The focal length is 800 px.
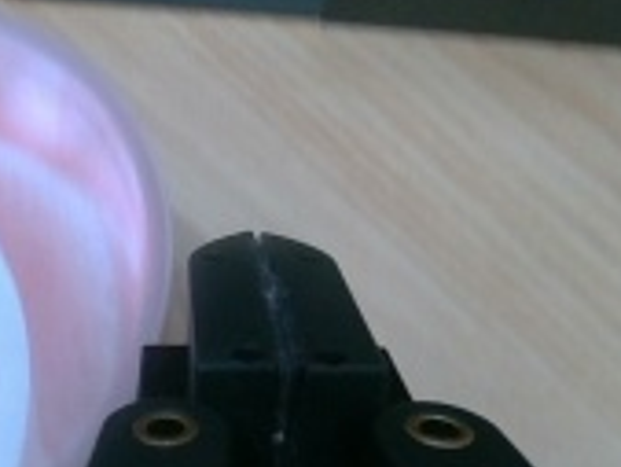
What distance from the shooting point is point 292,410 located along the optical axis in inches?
3.12

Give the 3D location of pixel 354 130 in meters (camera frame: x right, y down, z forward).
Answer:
(0.010, -0.026, 0.212)

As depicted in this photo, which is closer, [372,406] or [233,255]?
[372,406]

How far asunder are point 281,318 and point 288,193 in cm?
11.2

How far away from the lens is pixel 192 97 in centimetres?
21.0

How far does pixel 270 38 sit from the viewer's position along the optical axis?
0.224 metres

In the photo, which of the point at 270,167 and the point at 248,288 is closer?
the point at 248,288

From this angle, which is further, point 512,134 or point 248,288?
point 512,134

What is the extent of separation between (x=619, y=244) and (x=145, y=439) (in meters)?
0.163

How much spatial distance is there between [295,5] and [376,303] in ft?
0.304

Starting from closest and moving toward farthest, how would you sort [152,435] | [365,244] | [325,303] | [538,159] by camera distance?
1. [152,435]
2. [325,303]
3. [365,244]
4. [538,159]

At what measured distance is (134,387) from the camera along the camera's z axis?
92 millimetres

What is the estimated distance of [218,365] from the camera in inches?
3.10

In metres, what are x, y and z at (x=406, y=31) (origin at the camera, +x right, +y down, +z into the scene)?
(0.025, -0.056, 0.233)

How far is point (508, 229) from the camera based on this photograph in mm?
204

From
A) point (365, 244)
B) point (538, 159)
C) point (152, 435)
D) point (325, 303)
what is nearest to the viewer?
point (152, 435)

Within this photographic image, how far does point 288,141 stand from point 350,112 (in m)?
0.020

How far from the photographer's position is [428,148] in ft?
0.699

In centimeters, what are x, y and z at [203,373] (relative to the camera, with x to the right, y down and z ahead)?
(-1.1, 1.4, 7.8)

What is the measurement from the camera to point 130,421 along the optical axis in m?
0.072

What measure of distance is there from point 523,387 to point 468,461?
0.385 feet

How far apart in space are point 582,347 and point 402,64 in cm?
8.8

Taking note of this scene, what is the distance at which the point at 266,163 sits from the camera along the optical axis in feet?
0.665
